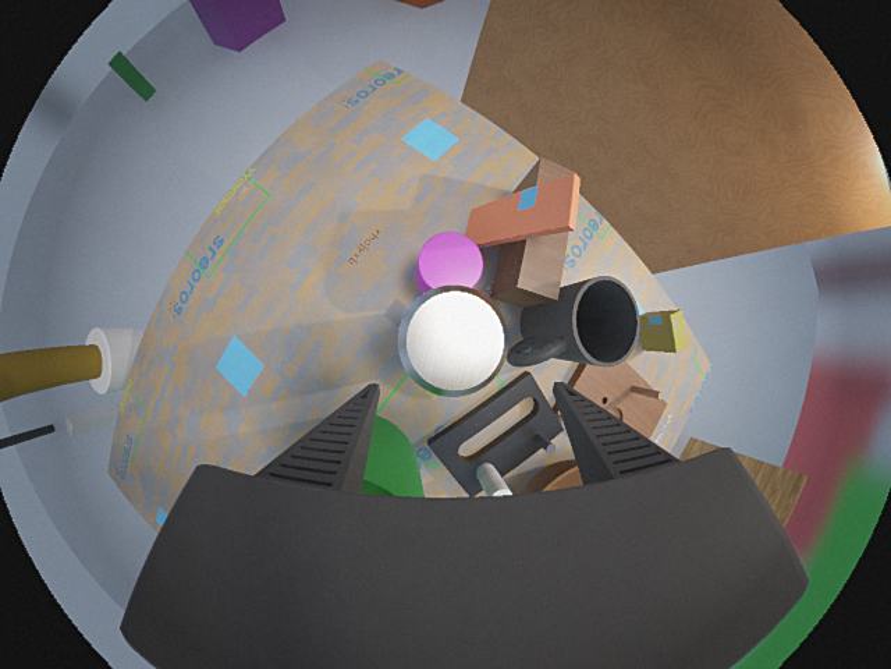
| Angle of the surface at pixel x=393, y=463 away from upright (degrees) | 1° |
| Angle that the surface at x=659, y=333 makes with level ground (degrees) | 90° |
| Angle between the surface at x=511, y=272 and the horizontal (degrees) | 90° |
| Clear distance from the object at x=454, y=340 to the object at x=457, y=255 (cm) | 0.5 cm |
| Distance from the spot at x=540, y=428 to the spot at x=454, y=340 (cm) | 18.4 cm |
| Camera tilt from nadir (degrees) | 8° |
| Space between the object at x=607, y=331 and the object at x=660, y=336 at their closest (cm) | 8.9 cm |
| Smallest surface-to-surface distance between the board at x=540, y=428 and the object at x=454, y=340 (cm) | 5.2 cm |
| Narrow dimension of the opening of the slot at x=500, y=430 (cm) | 2.2 cm |
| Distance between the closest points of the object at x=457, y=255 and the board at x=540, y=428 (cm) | 9.5 cm |
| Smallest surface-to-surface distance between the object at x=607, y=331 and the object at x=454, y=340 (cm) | 3.2 cm |
